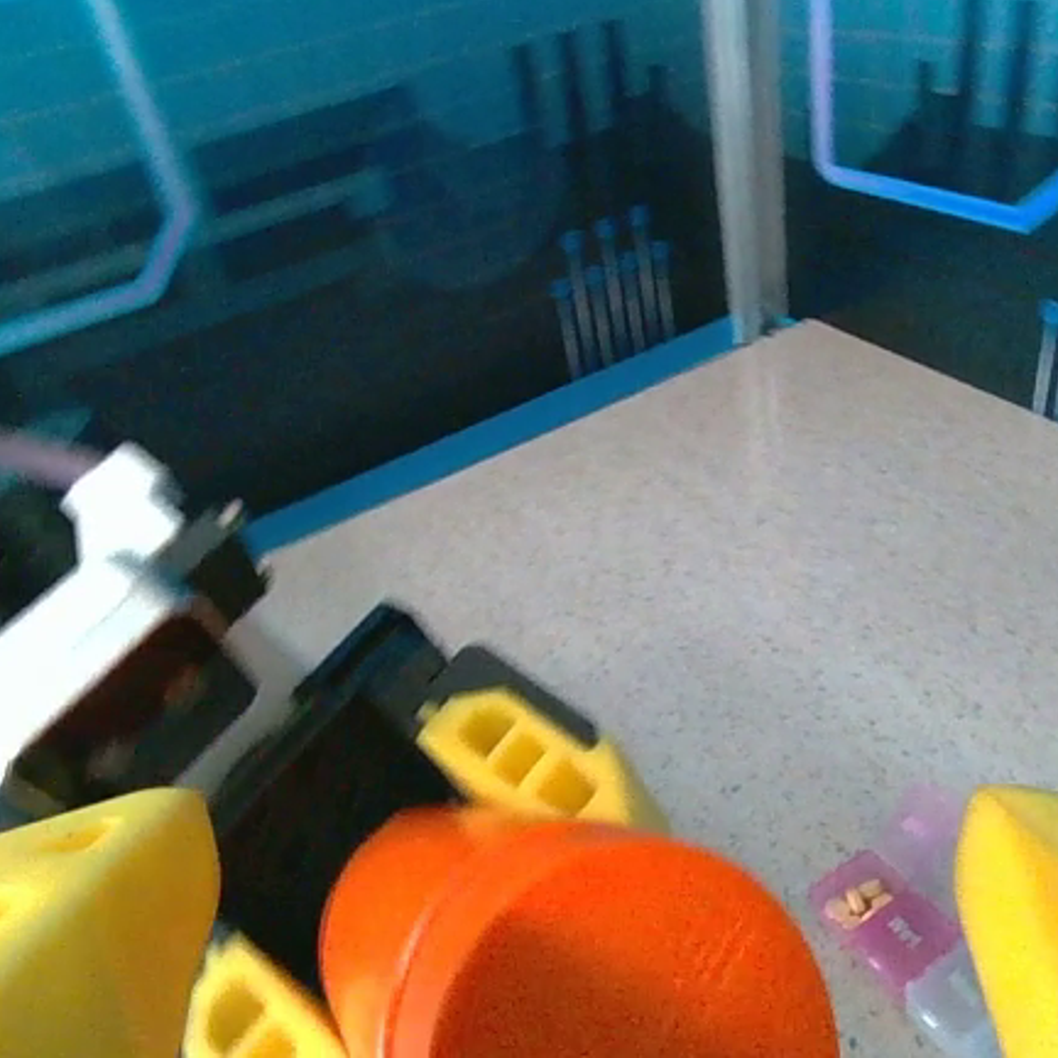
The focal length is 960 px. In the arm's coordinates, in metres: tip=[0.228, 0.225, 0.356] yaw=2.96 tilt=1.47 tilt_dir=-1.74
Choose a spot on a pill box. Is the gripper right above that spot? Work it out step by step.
Pill box: pixel (897, 912)
Spot straight below the gripper: (608, 943)
Error right in the image ≈ 0.092 m
Error up in the image ≈ 0.191 m
Image right, in the arm's axes = (cos(yaw), sin(yaw)) = (cos(2.96), sin(2.96)) = (-0.984, 0.181)
Image up, in the arm's axes = (-sin(yaw), cos(yaw)) = (-0.181, -0.984)
Move = error right × image right + error up × image up = 0.092 × (-0.984, 0.181) + 0.191 × (-0.181, -0.984) = (-0.125, -0.171) m
Goal = tip + move = (0.228, 0.225) + (-0.125, -0.171) = (0.103, 0.054) m
Length of the move = √((-0.125)² + (-0.171)²) = 0.212 m
Lined up (within 0.02 m)? 0.212 ≥ 0.02, so no
